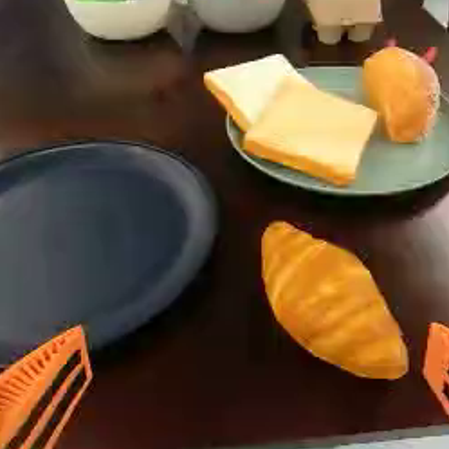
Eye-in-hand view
**Question:** Judging by the image, how wide do you think the croissant at (x=325, y=298) is? In inches, please. Number only.
**Answer:** 2.5

**Question:** length the croissant at (x=325, y=298) please
In inches, please. Number only.
**Answer:** 5.0

**Question:** So how far away from us is the green plate at (x=394, y=166) in this picture? In inches, please. Number only.
**Answer:** 16.8

